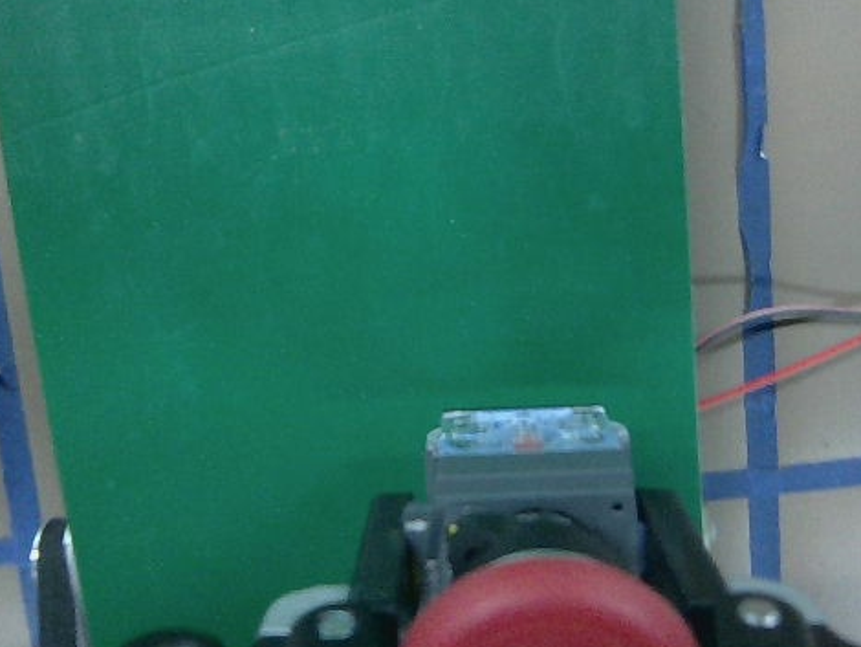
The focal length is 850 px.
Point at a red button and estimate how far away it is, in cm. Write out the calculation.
Position in the image: (544, 631)
Opposite edges: (420, 613), (676, 613)
Size in pixels = 676 - 420 = 256 px
Physical size ≈ 3.5 cm
Distance = focal length * physical size / size in pixels = 850 * 3.5 / 256 = 11.6 cm
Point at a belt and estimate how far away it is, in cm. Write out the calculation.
Position in the image: (328, 162)
Opposite edges: (15, 227), (685, 193)
Size in pixels = sqrt((685 - 15)^2 + (227 - 193)^2) = 671 px
Physical size ≈ 14.8 cm
Distance = focal length * physical size / size in pixels = 850 * 14.8 / 671 = 18.7 cm
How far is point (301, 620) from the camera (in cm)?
11.4
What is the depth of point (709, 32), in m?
0.25
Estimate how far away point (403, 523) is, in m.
0.14
